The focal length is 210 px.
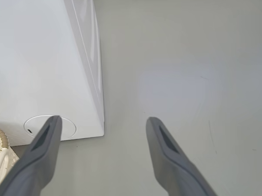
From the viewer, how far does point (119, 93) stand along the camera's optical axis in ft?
1.705

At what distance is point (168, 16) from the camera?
68.7 centimetres

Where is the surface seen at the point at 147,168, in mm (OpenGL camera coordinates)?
(29, -132, -413)

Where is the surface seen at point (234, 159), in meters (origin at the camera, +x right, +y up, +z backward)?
(0.181, -0.109, -0.412)

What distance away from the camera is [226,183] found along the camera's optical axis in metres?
0.390

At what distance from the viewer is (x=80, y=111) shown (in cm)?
36.6

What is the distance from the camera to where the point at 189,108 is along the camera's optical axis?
0.483 metres

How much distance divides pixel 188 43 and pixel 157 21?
5.37 inches

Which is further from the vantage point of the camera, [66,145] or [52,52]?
[66,145]

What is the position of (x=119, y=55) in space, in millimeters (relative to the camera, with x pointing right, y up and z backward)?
(-32, 121, -599)

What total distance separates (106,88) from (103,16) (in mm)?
335

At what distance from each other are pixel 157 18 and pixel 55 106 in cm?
48.5

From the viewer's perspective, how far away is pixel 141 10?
724 mm

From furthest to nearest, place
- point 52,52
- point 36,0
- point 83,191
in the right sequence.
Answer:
point 83,191 → point 52,52 → point 36,0

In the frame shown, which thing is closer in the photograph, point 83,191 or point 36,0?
point 36,0

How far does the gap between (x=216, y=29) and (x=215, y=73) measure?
0.168 metres

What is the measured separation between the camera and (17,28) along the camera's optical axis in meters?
0.223

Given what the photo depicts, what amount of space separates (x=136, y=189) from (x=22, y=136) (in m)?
0.245

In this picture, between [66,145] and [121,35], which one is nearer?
[66,145]

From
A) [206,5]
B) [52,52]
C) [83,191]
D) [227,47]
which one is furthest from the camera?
[206,5]

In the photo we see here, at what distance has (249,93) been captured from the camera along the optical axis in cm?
49.1

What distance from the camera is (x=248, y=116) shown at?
46.1 cm

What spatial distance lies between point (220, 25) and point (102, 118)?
451mm
